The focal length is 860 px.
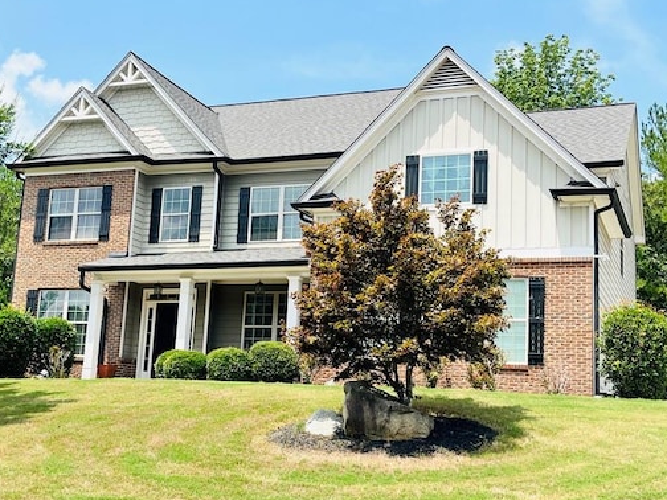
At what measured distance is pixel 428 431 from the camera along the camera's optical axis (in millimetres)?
12755

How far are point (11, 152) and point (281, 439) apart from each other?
1024cm

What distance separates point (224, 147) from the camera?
2546 centimetres

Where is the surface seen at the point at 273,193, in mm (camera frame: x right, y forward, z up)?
(-1724, 24405, 1610)

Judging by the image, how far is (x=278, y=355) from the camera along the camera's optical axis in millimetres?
19416

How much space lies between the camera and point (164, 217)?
24933 millimetres

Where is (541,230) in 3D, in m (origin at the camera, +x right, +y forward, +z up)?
(4.65, 19.28, 0.43)

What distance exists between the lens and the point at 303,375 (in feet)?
65.2

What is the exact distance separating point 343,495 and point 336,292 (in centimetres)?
334

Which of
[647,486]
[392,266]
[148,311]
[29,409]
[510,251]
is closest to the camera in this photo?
[647,486]

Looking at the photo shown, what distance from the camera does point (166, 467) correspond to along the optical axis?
11815 mm

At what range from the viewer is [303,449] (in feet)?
40.4

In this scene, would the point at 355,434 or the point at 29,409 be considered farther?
the point at 29,409

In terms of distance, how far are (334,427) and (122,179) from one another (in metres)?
14.0

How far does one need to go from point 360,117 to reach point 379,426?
14.6 meters

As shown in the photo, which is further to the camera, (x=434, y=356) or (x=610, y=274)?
(x=610, y=274)

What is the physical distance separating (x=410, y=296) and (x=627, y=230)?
11737 mm

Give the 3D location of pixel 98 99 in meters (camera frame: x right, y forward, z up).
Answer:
(-7.23, 26.03, 4.62)

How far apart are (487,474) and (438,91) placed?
38.2ft

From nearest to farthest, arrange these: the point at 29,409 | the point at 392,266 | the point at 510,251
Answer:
the point at 392,266
the point at 29,409
the point at 510,251

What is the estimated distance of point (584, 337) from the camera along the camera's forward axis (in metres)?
18.5

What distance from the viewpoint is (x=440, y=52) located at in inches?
801

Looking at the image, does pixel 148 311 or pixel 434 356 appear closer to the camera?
pixel 434 356
